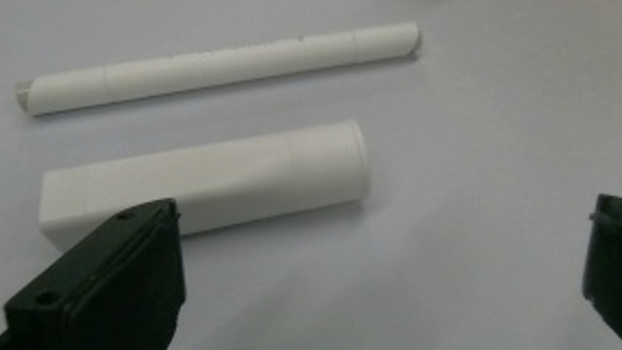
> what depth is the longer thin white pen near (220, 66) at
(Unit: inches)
About 6.6 inches
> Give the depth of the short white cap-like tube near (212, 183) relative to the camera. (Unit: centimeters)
About 12.5 centimeters
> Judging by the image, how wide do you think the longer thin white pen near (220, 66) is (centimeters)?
About 1.2 centimeters
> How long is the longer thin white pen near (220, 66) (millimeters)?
About 144 millimeters
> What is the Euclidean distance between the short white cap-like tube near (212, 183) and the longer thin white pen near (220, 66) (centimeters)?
About 6.1 centimeters
